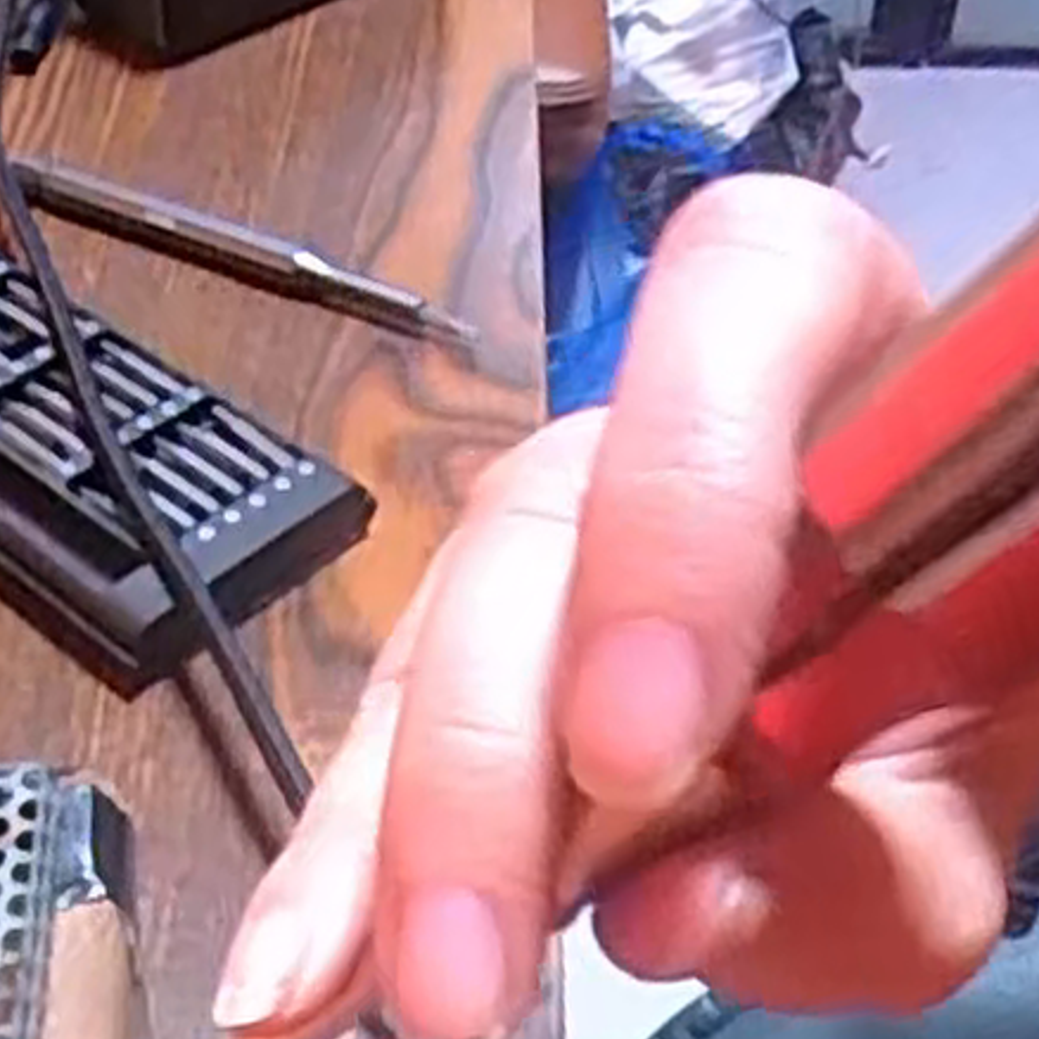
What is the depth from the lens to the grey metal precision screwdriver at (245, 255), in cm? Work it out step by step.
Opposite edges: (13, 173), (476, 337)
Actual span across the line of sight ≈ 12.6 cm
Apparent span = √((476 − 13)² + (337 − 173)²) = 491 px
Focal length ≈ 1780 px
Depth = focal length × actual span / apparent span = 1780 × 12.6 / 491 = 45.7 cm
